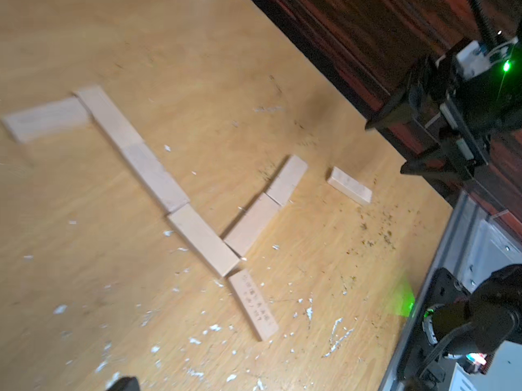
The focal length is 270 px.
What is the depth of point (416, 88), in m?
0.276
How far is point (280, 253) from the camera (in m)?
0.355
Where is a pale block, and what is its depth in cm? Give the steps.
Location: (185, 219)
Edge pixels: (177, 210), (231, 269)
Apparent size = √((231 − 177)² + (269 − 210)²) = 80 px
Real size ≈ 8.8 cm
Distance from the camera = focal length × real size ÷ apparent size = 270 × 8.8 ÷ 80 = 29.7 cm
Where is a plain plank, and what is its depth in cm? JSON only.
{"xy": [248, 229], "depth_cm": 33.8}
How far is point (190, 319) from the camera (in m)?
0.287
